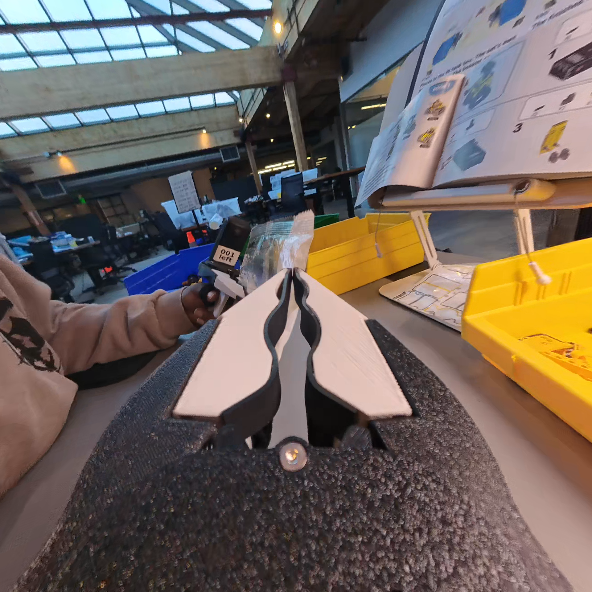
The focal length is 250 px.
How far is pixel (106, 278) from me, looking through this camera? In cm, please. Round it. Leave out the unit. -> 433
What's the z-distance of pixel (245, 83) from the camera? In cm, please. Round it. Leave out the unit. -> 458
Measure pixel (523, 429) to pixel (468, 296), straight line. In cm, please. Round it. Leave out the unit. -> 12
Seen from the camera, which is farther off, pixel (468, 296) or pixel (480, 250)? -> pixel (480, 250)
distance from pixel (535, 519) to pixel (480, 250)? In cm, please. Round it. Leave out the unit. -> 265
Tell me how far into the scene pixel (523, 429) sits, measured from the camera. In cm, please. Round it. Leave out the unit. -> 20
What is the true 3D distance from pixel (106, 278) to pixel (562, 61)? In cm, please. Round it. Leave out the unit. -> 543
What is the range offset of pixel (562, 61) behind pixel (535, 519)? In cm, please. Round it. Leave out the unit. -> 5
